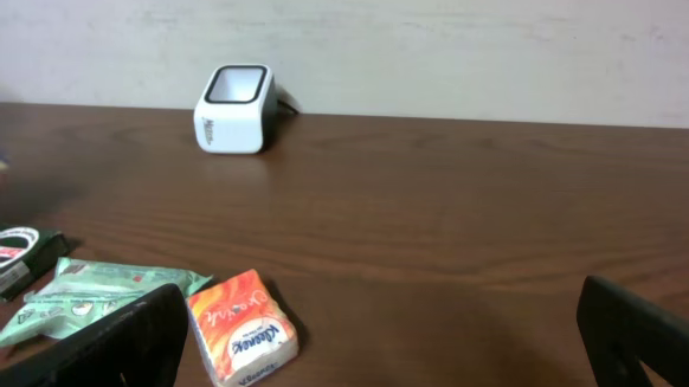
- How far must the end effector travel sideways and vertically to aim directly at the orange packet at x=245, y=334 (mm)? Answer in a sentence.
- Adjust 81mm left and 117mm down.
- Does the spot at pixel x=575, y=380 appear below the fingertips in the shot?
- Yes.
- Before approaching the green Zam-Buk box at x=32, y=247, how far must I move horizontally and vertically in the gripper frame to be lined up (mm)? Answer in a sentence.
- It's 284mm left and 112mm down.
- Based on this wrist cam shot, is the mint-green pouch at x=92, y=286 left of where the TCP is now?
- Yes.
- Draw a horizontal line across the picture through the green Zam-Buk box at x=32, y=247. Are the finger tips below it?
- Yes.
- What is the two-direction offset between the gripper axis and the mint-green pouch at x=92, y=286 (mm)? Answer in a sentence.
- Shift 205mm left and 115mm down.
